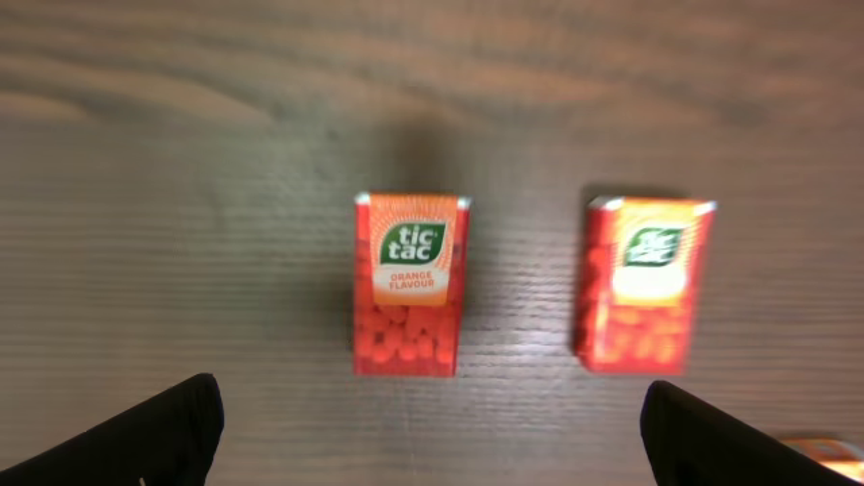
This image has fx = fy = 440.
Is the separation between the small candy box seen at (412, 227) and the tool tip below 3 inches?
Yes.

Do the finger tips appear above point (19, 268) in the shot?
No.

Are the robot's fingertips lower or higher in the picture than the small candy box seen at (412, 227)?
Lower.

